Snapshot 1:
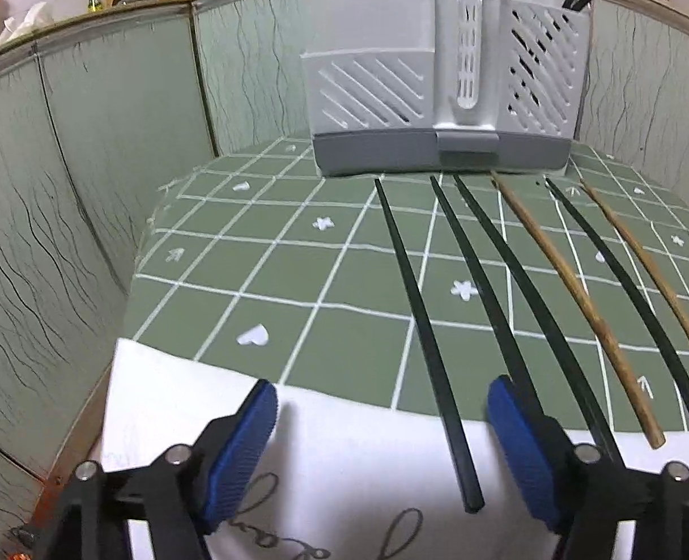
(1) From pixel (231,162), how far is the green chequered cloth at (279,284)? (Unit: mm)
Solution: 221
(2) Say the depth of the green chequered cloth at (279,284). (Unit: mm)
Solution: 194
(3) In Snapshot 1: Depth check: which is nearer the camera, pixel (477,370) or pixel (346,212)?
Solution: pixel (477,370)
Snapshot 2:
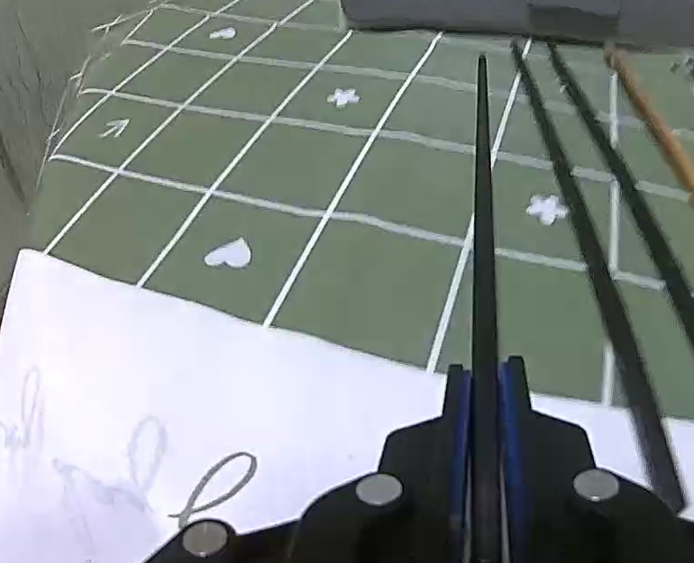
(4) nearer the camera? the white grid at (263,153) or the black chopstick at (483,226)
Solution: black chopstick
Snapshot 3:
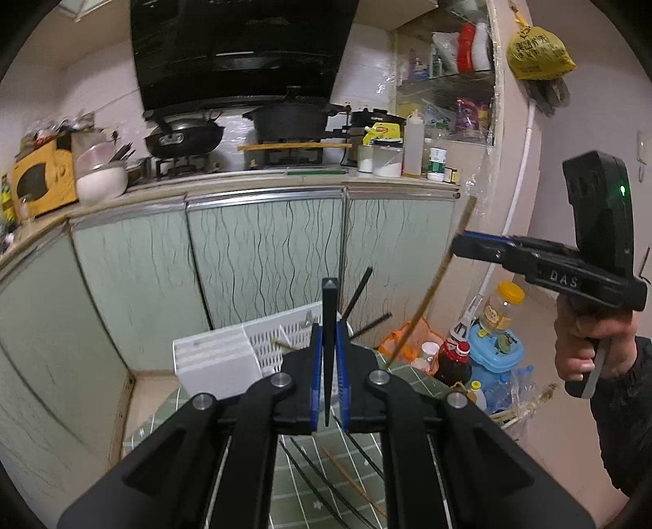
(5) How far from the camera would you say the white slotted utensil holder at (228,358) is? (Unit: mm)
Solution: 273
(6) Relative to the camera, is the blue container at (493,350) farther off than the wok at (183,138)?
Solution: Yes.
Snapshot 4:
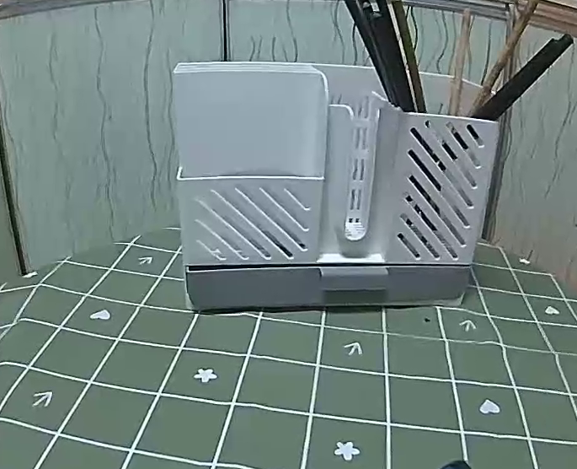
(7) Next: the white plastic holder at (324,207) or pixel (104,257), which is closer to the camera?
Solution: white plastic holder at (324,207)
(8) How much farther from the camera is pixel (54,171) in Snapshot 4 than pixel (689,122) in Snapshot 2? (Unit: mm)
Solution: 689
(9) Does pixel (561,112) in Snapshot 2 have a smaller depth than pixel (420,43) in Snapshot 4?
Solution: Yes.
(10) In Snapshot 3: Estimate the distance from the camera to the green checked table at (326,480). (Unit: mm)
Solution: 277
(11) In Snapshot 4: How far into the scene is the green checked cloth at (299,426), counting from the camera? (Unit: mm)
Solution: 291
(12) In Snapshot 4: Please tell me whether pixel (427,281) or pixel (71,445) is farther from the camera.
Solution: pixel (427,281)
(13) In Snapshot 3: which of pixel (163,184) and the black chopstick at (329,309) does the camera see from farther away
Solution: pixel (163,184)
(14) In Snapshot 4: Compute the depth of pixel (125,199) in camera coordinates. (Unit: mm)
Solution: 919
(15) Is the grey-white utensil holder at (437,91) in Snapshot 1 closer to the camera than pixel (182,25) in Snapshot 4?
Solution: Yes.
